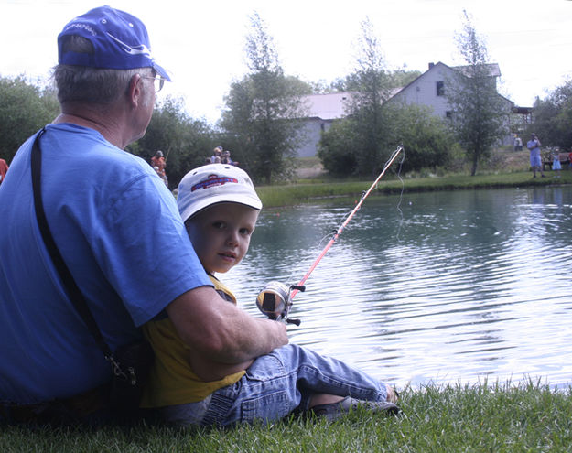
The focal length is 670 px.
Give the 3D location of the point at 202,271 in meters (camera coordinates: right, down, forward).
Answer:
(-0.23, 0.13, 1.87)

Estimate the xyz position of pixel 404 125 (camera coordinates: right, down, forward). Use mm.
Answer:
(7556, -6394, 42375)

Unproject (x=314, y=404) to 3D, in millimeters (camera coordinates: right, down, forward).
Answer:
(105, 662, 2477)

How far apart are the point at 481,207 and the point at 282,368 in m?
16.4

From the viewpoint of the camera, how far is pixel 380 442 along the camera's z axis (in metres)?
2.14

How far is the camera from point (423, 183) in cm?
3017

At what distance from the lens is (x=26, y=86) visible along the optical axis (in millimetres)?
39250

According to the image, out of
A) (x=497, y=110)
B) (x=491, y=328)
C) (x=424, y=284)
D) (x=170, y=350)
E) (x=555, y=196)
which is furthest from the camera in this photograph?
(x=497, y=110)

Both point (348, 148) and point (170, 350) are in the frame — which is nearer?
point (170, 350)

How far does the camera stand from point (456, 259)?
916 cm

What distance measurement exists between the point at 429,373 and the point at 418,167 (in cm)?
4007

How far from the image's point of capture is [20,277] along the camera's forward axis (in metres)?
1.96

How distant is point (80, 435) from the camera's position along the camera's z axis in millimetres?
2184

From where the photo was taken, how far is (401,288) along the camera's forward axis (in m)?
7.28

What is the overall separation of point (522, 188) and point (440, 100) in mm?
31588

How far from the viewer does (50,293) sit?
76.8 inches

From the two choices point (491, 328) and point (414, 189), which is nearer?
point (491, 328)

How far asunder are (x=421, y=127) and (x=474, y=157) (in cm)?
829

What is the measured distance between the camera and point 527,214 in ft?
48.5

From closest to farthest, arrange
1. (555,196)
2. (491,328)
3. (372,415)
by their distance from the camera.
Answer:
(372,415), (491,328), (555,196)

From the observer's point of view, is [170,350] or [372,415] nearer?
[170,350]

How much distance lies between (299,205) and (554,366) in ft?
71.7

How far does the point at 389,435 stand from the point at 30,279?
1244 millimetres
